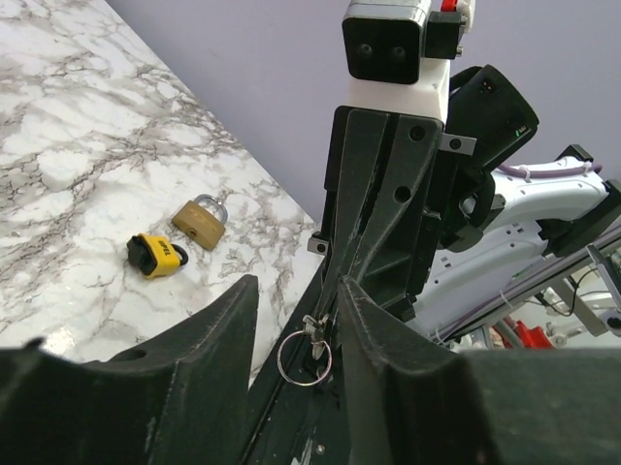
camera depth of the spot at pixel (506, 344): 1329mm
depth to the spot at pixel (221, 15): 740mm
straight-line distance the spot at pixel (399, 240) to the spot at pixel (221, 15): 720mm
